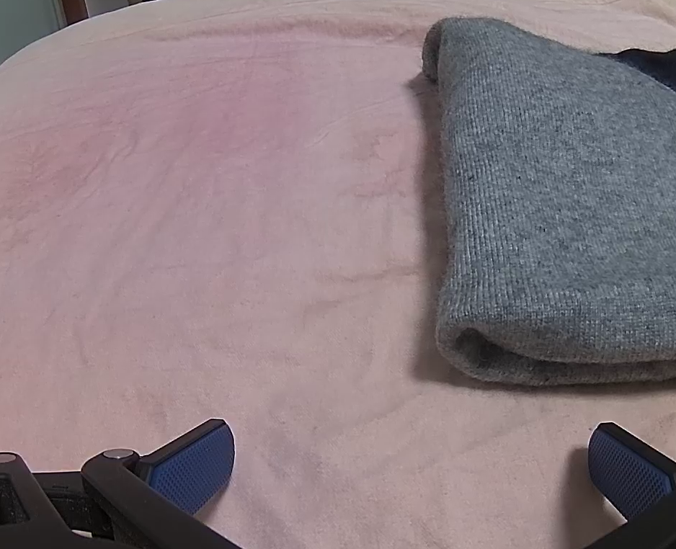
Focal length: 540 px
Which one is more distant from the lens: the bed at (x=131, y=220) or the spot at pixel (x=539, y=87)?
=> bed at (x=131, y=220)
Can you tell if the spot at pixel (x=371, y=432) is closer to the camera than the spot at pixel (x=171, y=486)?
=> no
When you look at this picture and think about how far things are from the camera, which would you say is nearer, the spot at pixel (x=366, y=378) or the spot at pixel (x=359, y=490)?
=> spot at pixel (x=359, y=490)
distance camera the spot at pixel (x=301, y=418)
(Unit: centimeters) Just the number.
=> 17.3
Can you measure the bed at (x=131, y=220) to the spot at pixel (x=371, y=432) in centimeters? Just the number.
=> 18.1
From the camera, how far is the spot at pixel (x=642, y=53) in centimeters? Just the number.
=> 31.5
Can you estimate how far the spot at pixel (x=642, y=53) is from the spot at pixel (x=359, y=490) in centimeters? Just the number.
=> 34.5
